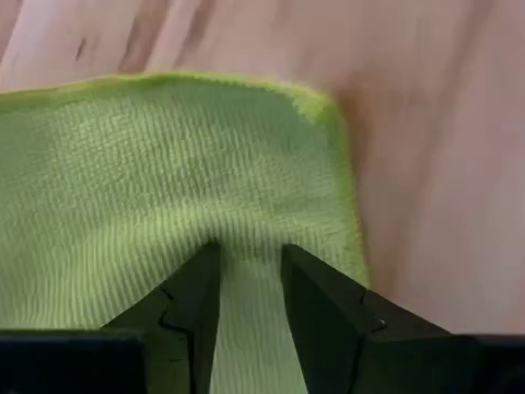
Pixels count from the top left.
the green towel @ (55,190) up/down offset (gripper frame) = Up 0.02 m.
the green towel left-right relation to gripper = Left.
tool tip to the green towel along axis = 0.01 m.
